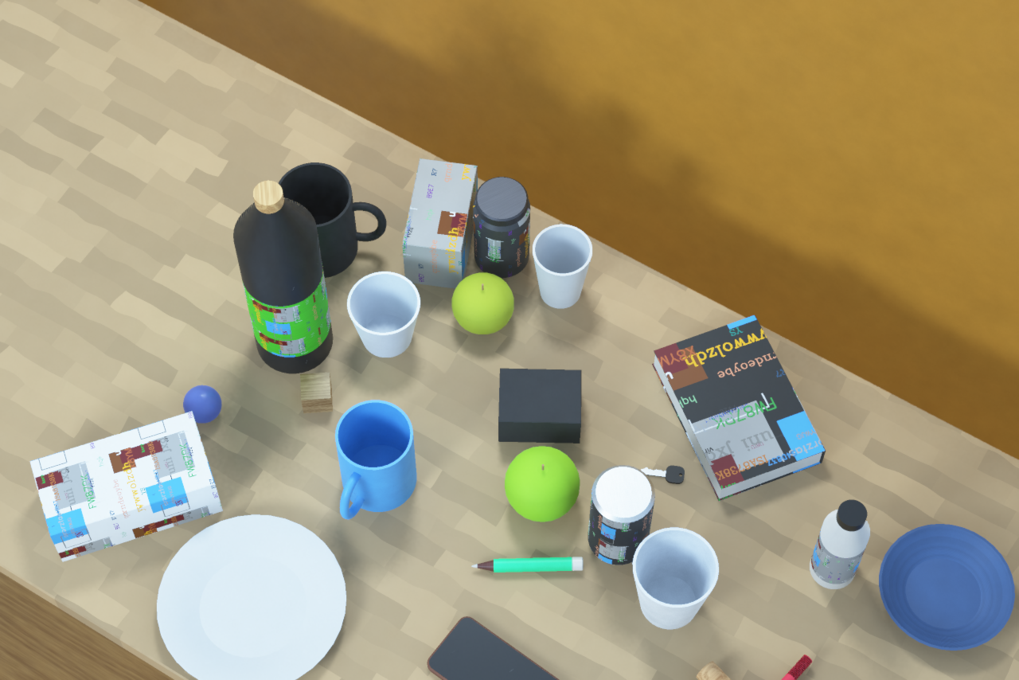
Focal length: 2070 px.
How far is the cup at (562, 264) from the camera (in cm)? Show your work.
True span ≈ 9.9 cm
Opposite edges: (562, 224), (562, 308)
Span in pixels = 308 - 224 = 84 px
Distance from the camera = focal length × true span / span in pixels = 2070 × 9.9 / 84 = 244.0 cm
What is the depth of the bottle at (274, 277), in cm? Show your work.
True span ≈ 8.5 cm
Opposite edges: (243, 283), (322, 270)
Span in pixels = √((322 - 243)² + (283 - 270)²) = 80 px
Distance from the camera = focal length × true span / span in pixels = 2070 × 8.5 / 80 = 219.9 cm
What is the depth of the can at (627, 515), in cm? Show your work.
True span ≈ 6.4 cm
Opposite edges: (590, 512), (651, 518)
Span in pixels = √((651 - 590)² + (518 - 512)²) = 61 px
Distance from the camera = focal length × true span / span in pixels = 2070 × 6.4 / 61 = 217.2 cm
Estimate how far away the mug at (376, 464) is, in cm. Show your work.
True span ≈ 12.5 cm
Opposite edges: (372, 400), (379, 511)
Span in pixels = √((379 - 372)² + (511 - 400)²) = 111 px
Distance from the camera = focal length × true span / span in pixels = 2070 × 12.5 / 111 = 233.1 cm
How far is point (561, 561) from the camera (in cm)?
222.8
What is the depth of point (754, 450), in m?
2.273
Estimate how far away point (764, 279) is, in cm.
261.7
